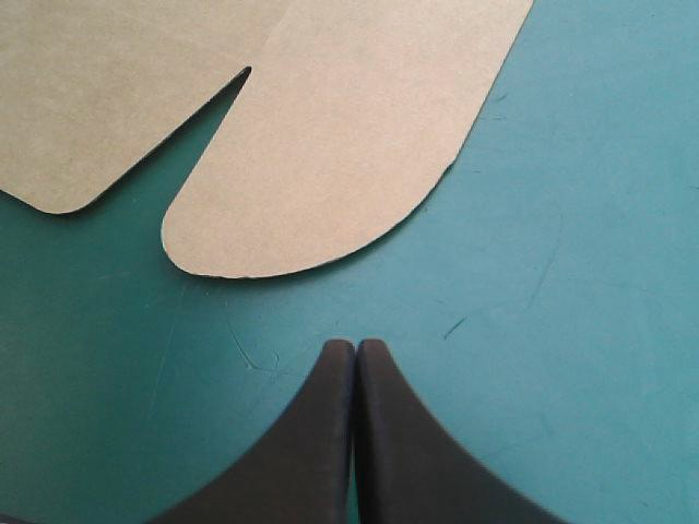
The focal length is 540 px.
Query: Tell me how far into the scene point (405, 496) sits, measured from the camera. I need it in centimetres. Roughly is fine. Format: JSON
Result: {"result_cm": 6}
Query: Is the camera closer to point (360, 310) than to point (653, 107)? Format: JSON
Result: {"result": true}
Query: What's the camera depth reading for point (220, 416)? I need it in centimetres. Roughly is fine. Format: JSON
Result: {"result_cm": 19}
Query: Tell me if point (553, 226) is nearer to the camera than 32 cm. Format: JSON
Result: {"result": true}
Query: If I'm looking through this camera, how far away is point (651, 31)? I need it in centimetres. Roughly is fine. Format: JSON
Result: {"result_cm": 24}
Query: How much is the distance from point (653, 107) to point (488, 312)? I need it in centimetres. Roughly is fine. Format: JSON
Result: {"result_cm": 12}
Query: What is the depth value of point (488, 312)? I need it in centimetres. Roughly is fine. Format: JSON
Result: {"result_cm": 20}
